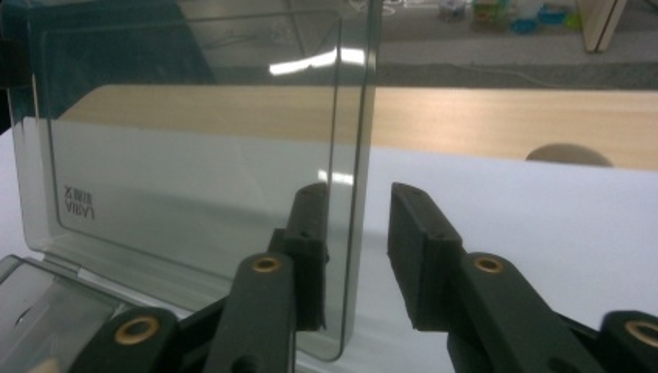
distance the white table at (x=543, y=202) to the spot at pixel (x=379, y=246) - 9.1 cm
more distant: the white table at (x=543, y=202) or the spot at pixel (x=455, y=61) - the spot at pixel (x=455, y=61)
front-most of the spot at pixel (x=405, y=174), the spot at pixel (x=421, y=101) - the spot at pixel (x=405, y=174)
